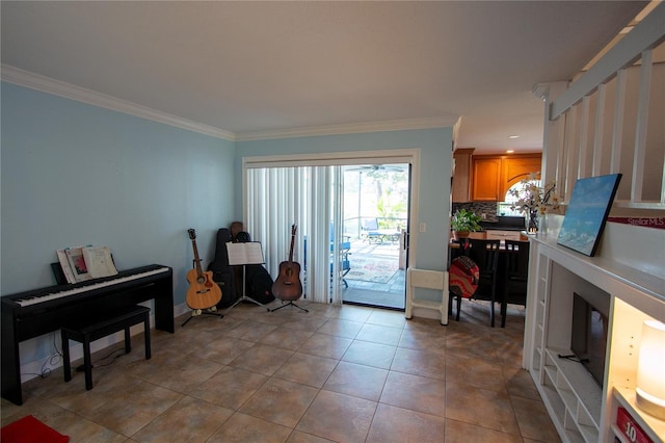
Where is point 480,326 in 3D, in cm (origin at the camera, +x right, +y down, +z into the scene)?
(172, 121, 349)

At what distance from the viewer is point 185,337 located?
317 centimetres

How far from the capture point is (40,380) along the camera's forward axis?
2.39m

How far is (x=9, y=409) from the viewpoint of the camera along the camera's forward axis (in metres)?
2.06

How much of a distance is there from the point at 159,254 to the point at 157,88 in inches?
69.9

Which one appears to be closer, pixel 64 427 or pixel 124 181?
pixel 64 427

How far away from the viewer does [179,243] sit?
143 inches

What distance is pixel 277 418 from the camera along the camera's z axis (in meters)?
2.02

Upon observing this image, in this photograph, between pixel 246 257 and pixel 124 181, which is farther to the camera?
pixel 246 257

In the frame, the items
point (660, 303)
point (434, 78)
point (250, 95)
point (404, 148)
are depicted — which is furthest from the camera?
point (404, 148)

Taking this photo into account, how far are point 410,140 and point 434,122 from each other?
33cm

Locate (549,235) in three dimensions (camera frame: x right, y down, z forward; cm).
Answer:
(164, 11, 228)

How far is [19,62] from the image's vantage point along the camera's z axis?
6.94 feet

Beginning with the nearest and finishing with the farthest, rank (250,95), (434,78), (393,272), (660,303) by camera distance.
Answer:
(660,303), (434,78), (250,95), (393,272)

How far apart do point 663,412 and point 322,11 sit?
2.20 meters

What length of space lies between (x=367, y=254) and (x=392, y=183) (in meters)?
2.00

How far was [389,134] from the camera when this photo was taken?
3.66m

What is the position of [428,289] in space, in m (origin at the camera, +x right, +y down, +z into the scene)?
(1.18, 0.83, 3.69)

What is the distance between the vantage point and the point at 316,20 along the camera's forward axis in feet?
5.13

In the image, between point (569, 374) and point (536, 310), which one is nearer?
point (569, 374)

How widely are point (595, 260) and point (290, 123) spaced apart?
3.24 metres

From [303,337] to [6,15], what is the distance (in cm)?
314

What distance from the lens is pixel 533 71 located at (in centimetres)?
215
